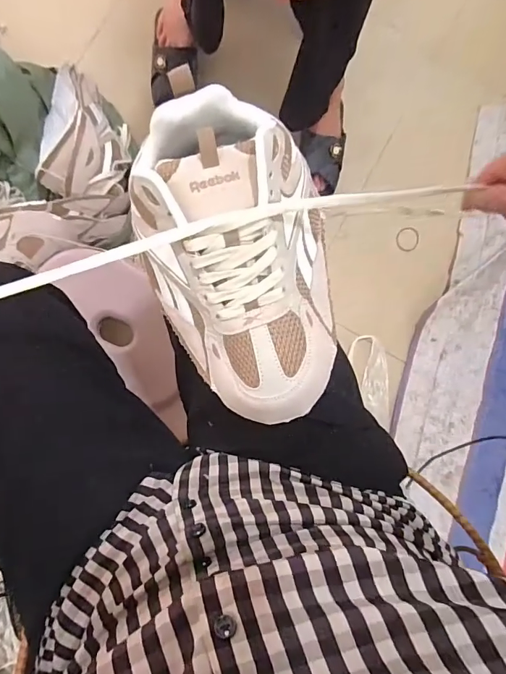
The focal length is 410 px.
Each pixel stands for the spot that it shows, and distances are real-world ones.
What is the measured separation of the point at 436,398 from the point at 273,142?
26.65 inches

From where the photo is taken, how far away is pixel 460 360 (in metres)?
0.837

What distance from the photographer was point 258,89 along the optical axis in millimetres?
885

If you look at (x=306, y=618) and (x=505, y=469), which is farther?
(x=505, y=469)

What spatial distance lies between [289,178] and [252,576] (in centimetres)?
26.8

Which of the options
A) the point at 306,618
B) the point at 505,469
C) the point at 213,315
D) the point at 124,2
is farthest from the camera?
the point at 124,2

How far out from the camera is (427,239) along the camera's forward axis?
0.885 metres

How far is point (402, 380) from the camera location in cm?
80.9

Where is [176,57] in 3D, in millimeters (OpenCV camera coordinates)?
(-142, -501, 838)

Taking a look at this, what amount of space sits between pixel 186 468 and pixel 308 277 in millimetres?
188

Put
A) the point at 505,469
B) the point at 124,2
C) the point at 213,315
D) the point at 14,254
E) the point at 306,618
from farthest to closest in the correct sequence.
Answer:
the point at 124,2
the point at 505,469
the point at 14,254
the point at 213,315
the point at 306,618

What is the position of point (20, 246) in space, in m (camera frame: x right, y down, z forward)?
(-0.349, -0.129, 0.630)

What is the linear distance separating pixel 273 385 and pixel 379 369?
55.2 cm

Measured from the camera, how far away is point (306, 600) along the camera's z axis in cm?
20.3

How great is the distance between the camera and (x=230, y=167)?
29.8 cm

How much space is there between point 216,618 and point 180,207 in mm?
256

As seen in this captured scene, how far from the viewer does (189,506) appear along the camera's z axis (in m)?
0.310

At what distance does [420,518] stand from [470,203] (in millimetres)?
275

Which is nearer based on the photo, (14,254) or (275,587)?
(275,587)

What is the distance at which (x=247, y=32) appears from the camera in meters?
0.846

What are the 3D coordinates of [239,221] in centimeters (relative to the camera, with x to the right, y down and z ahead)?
(-1.0, -7.5, 29.4)

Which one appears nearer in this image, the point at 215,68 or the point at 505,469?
the point at 505,469

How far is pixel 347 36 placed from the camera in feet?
2.201
